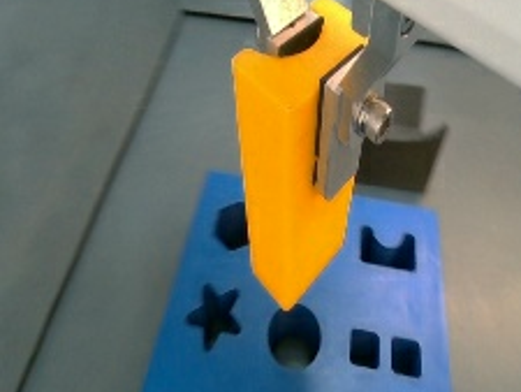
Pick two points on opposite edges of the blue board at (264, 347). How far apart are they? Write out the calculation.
Physical size ~ 23.0 cm
Endpoints: (156, 347), (448, 347)
Size in the image = 448 - 156 = 292 px
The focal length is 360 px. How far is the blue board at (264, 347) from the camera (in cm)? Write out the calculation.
Distance from the camera = focal length * physical size / size in the image = 360 * 23.0 / 292 = 28.4 cm
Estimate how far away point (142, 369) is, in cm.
32.4
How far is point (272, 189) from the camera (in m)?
0.14
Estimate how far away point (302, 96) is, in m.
0.11
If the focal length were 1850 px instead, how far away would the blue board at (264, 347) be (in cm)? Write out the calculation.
Distance from the camera = focal length * physical size / size in the image = 1850 * 23.0 / 292 = 145.7 cm
